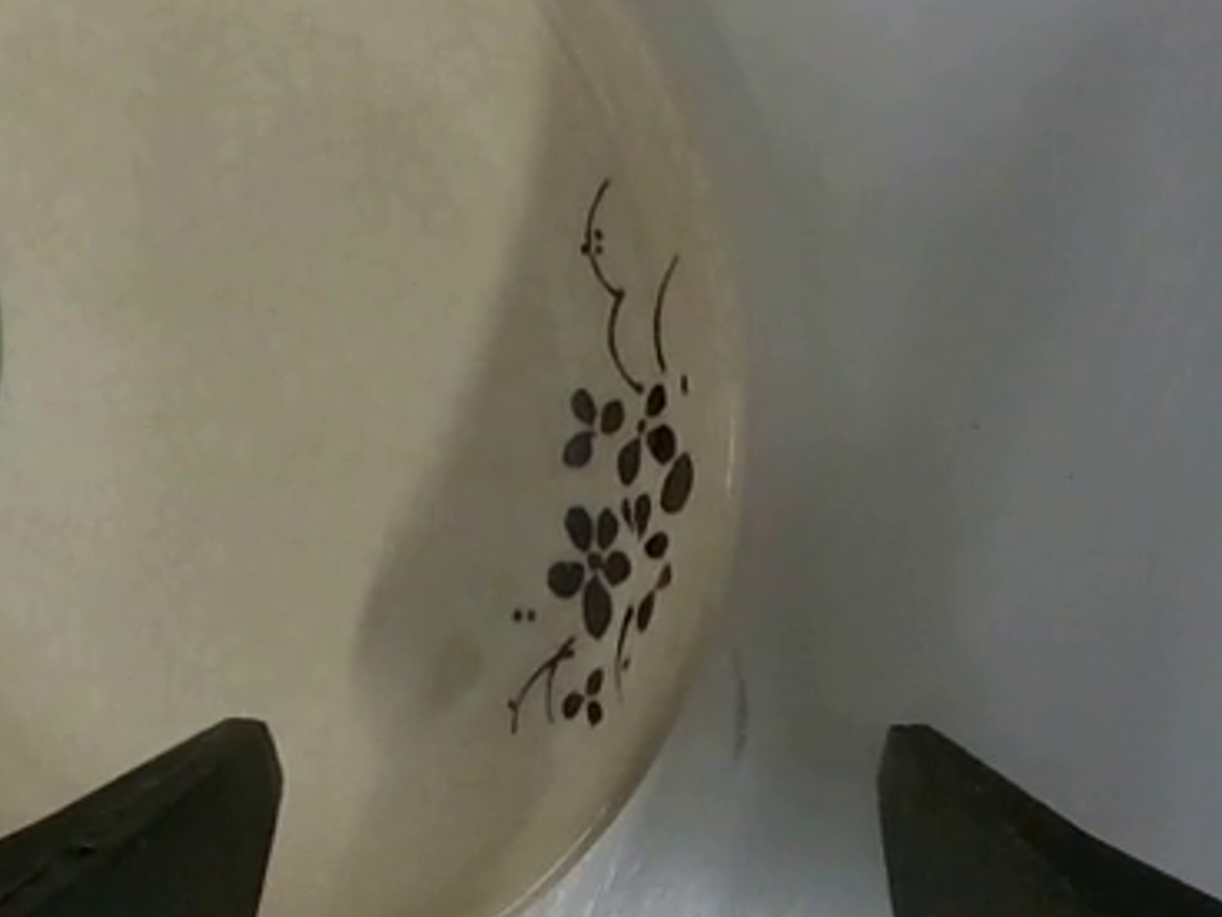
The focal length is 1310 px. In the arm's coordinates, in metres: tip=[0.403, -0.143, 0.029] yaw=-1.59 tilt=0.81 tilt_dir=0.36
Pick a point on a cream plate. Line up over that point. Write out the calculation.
Cream plate: pixel (197, 403)
Going straight down, the gripper lands at: (581, 754)
Gap right in the picture ≈ -0.058 m
Gap up in the picture ≈ 0.041 m
Picture right, in the arm's axes = (cos(yaw), sin(yaw)) = (cos(-1.59), sin(-1.59)) = (-0.019, -1.000)
Picture up, in the arm's axes = (-sin(yaw), cos(yaw)) = (1.000, -0.019)
Move = gap right × picture right + gap up × picture up = -0.058 × (-0.019, -1.000) + 0.041 × (1.000, -0.019) = (0.042, 0.057) m
Goal = tip + move = (0.403, -0.143) + (0.042, 0.057) = (0.445, -0.086) m
Length of the move = √(0.042² + 0.057²) = 0.071 m
Lined up before moving (within 0.02 m)? 0.071 ≥ 0.02, so no
